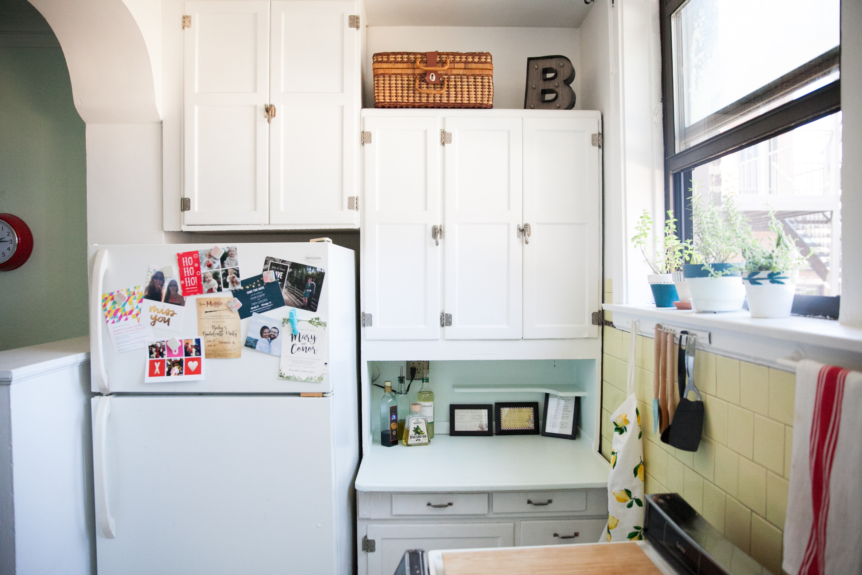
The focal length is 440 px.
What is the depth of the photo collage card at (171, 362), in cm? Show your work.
Endpoints: (146, 359), (204, 359)
Physical span ~ 20.1 cm
Apparent span = 204 - 146 = 58 px
Depth = focal length * physical span / apparent span = 440 * 20.1 / 58 = 152.5 cm
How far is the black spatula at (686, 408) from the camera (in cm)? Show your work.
Endpoints: (694, 335), (673, 446)
Physical span ~ 32.0 cm
Apparent span = sqrt((694 - 673)**2 + (446 - 335)**2) = 113 px
Depth = focal length * physical span / apparent span = 440 * 32.0 / 113 = 124.6 cm
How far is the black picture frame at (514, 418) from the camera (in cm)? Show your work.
Endpoints: (494, 417), (539, 417)
Physical span ~ 23.0 cm
Apparent span = 539 - 494 = 45 px
Depth = focal length * physical span / apparent span = 440 * 23.0 / 45 = 224.9 cm
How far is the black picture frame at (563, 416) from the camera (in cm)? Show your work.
Endpoints: (563, 396), (558, 438)
Physical span ~ 21.1 cm
Apparent span = sqrt((563 - 558)**2 + (438 - 396)**2) = 42 px
Depth = focal length * physical span / apparent span = 440 * 21.1 / 42 = 221.0 cm
